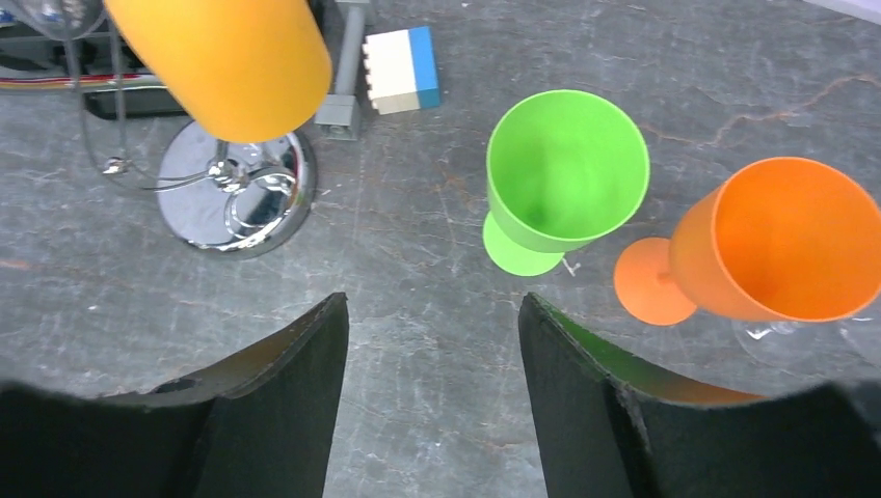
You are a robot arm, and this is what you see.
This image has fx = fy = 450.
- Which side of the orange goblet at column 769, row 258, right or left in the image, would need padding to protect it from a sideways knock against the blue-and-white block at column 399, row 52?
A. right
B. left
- B.
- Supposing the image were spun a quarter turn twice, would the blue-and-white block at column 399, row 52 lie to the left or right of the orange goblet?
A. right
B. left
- A.
